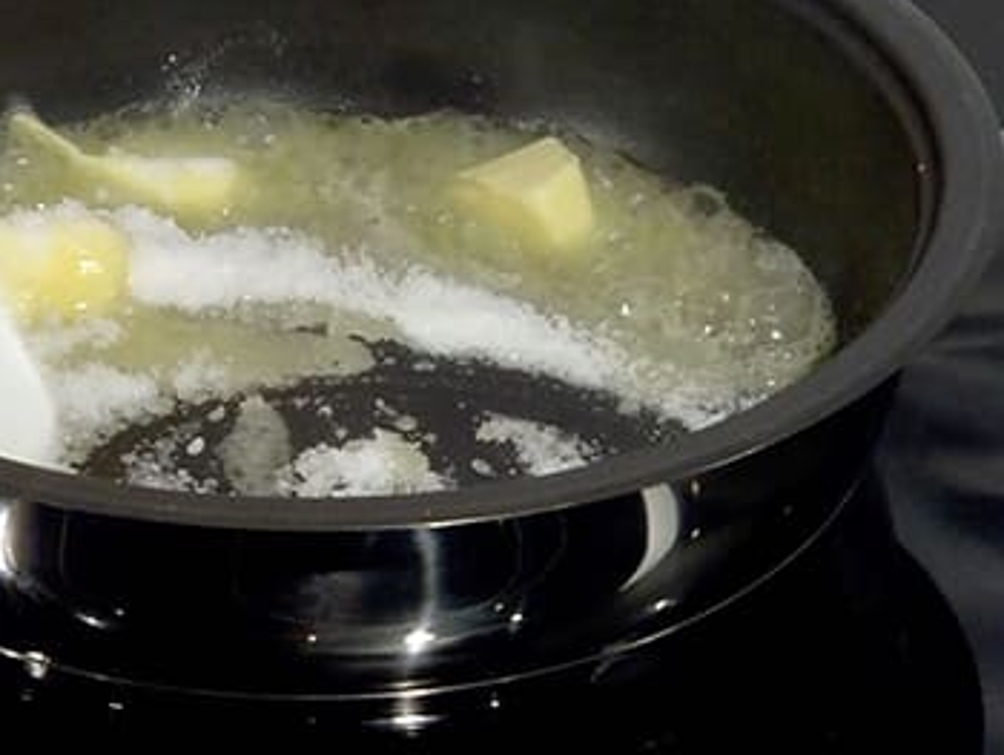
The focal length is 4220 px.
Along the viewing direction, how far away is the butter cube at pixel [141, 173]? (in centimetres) Approximately 81.9 centimetres.
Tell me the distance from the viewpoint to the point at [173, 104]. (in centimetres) Approximately 83.4 centimetres.
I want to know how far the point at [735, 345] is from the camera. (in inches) Approximately 30.8 inches.
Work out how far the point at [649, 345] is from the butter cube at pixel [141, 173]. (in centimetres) Approximately 10.7 centimetres.
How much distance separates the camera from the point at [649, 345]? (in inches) Approximately 30.9 inches.
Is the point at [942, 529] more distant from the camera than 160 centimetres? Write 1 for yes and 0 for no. 0
